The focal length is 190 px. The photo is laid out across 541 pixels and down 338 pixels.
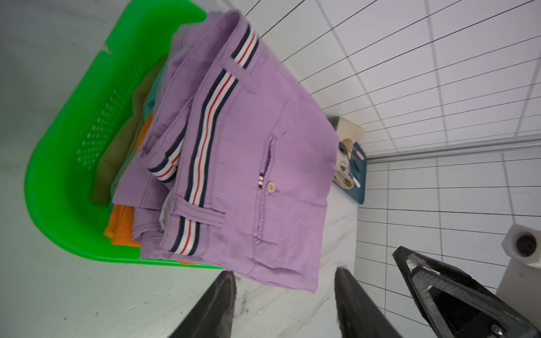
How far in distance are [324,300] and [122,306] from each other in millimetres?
543

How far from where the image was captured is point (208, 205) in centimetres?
17.6

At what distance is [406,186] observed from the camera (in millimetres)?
772

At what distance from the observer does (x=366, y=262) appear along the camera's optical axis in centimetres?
75.8

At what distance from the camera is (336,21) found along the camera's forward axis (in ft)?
1.239

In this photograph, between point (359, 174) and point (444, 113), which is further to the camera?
point (359, 174)

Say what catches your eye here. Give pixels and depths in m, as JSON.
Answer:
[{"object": "dark blue flat tray", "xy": [362, 189], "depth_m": 0.838}]

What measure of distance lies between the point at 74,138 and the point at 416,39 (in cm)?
55.7

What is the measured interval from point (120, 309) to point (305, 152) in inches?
12.33

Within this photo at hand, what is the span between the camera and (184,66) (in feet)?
0.555

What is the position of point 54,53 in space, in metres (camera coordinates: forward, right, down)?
(0.210, -0.244, -0.119)

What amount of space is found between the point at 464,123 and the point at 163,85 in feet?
2.656

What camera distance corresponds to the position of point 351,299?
0.072 metres

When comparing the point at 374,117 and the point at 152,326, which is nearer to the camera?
the point at 152,326

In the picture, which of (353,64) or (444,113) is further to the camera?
(444,113)

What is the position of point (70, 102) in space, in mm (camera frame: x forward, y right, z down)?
(153, -165, -50)

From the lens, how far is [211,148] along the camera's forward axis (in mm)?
182

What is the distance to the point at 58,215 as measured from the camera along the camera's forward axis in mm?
145
